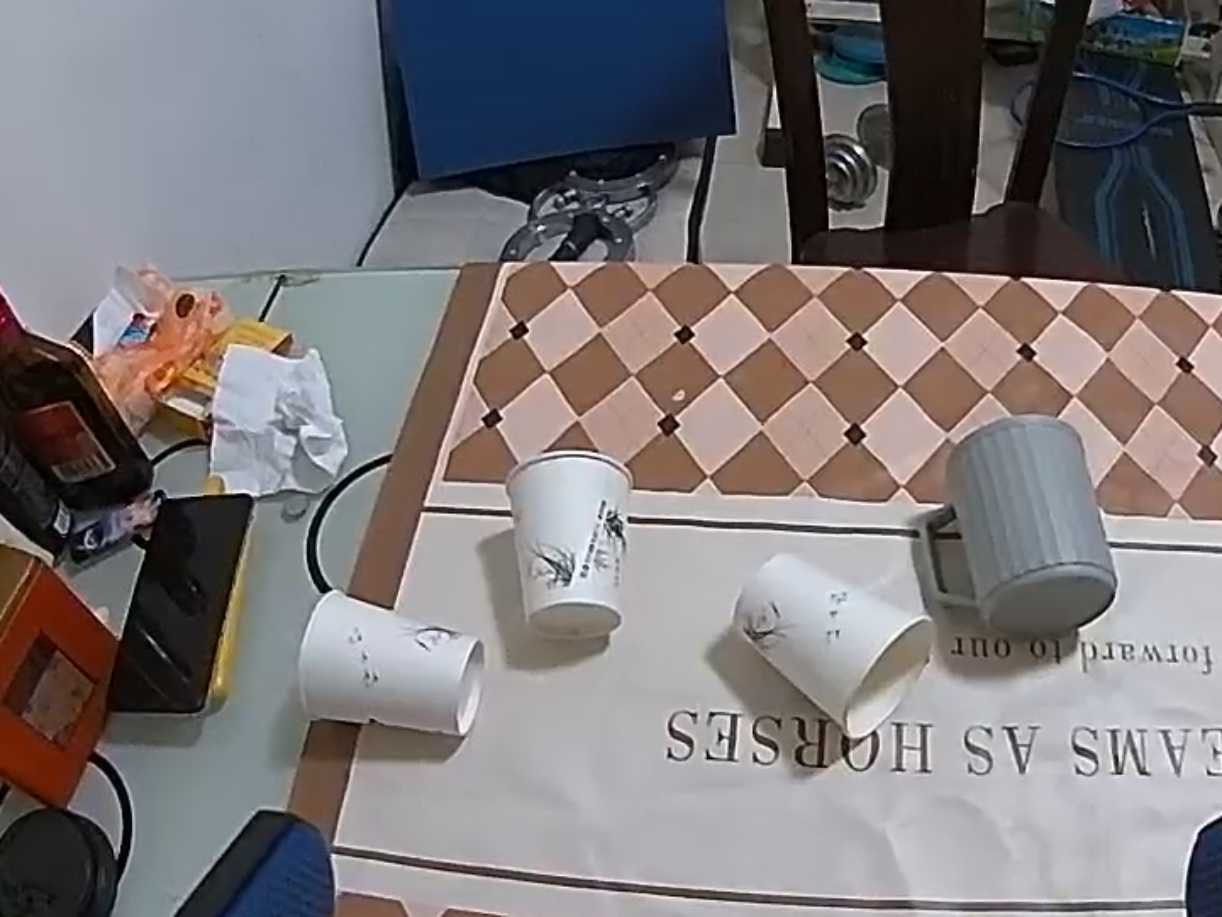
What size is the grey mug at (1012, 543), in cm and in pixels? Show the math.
Real span ≈ 12.2 cm
Opposite edges: (983, 426), (1035, 635)
Apparent span = √((1035 - 983)² + (635 - 426)²) = 215 px
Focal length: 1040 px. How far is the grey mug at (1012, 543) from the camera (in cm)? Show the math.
Distance = focal length · real span / apparent span = 1040 · 12.2 / 215 = 59.0 cm
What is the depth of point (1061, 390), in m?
0.71
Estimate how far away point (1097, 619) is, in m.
0.60
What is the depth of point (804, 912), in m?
0.51
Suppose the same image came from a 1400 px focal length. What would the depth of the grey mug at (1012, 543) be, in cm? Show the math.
Distance = focal length · real span / apparent span = 1400 · 12.2 / 215 = 79.4 cm
